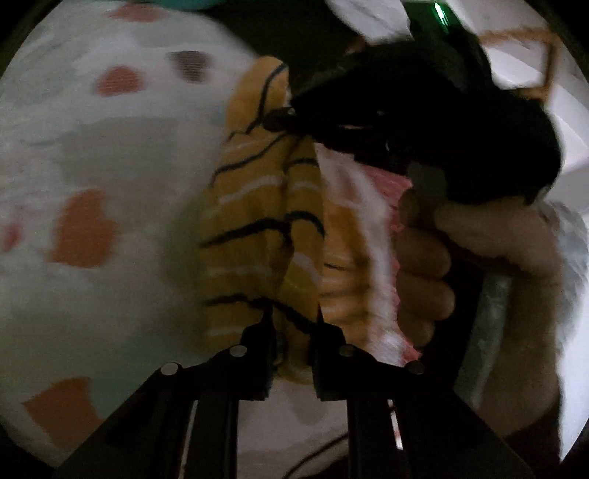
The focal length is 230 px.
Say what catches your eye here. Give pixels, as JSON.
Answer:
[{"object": "yellow striped garment", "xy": [258, 206]}]

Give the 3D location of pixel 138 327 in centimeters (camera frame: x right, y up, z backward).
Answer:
(-11.2, -5.8, -12.9)

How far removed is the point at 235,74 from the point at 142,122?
0.205 meters

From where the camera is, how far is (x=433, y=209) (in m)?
0.079

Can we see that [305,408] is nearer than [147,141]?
No

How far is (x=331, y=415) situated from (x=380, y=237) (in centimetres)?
48.3

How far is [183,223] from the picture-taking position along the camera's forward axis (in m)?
0.182

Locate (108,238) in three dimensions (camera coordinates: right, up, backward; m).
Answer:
(-0.137, 0.007, -0.126)

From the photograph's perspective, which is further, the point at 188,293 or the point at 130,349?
the point at 188,293

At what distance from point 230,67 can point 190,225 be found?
0.955 ft

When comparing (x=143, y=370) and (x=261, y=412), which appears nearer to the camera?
(x=143, y=370)

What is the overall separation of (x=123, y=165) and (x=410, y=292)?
0.727 feet

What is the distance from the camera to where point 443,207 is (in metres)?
0.074

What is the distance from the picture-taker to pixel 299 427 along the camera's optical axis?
0.729 ft

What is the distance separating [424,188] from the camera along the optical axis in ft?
0.268

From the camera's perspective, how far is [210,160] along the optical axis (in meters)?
0.220

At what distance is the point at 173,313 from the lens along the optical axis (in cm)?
15.4

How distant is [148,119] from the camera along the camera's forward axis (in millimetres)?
167
